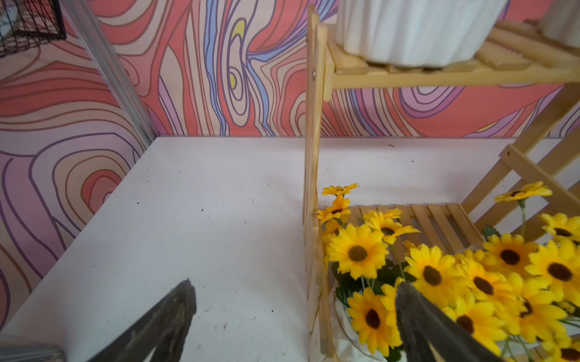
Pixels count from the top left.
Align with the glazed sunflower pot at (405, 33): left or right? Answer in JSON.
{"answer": "right"}
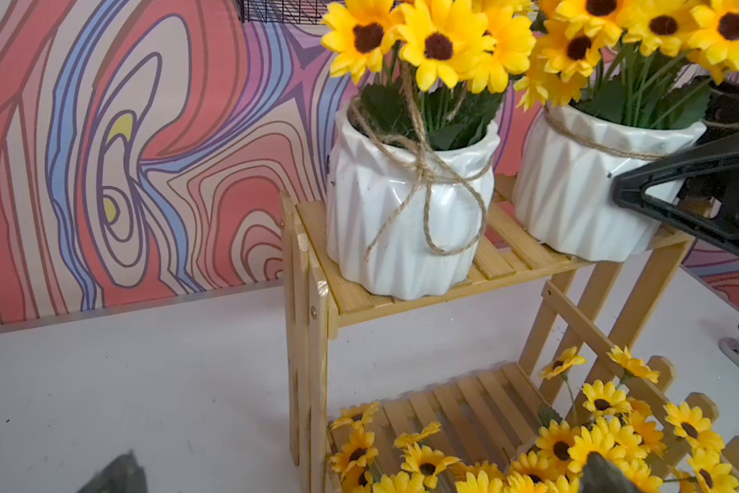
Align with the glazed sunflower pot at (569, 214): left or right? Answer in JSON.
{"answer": "right"}
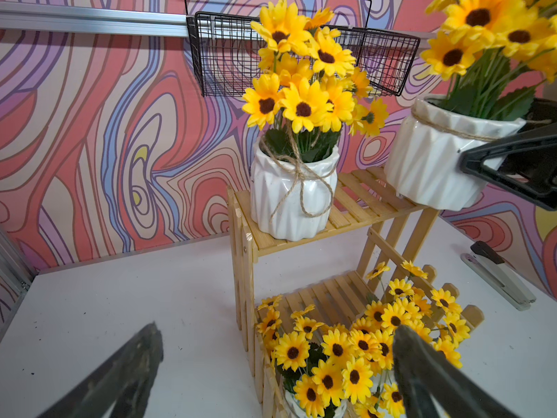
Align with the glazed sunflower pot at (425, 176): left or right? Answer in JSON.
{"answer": "right"}
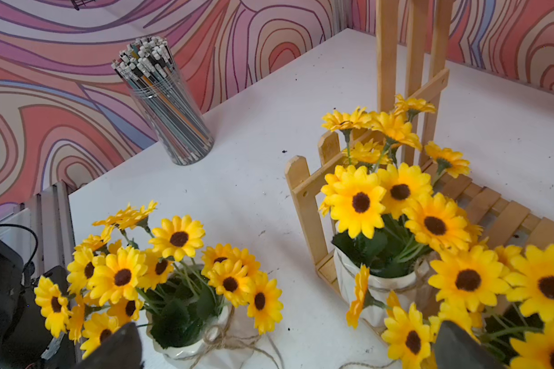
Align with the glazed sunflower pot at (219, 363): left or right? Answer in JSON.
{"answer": "left"}
